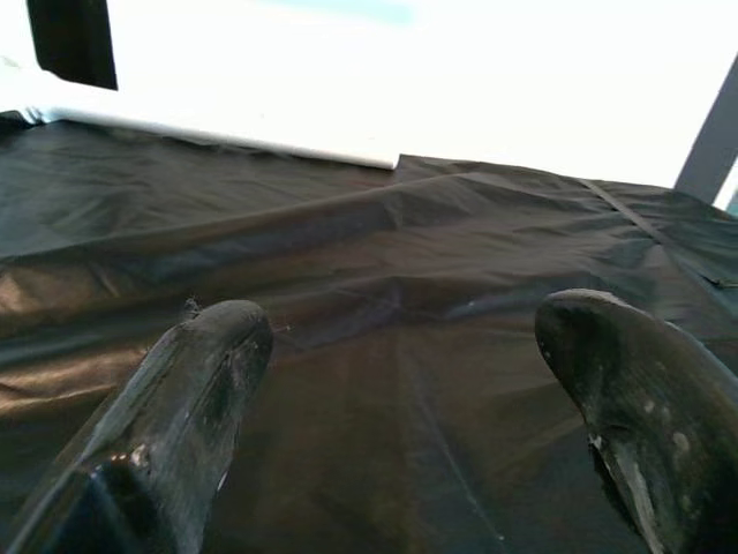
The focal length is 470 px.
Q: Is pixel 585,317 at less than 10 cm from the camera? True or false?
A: True
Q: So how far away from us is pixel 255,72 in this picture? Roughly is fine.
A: 55 cm
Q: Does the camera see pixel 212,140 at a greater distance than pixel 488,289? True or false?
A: True
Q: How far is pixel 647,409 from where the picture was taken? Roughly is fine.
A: 7 cm
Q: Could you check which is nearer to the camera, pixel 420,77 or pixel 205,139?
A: Pixel 205,139
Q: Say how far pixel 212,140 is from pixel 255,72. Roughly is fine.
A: 15 cm
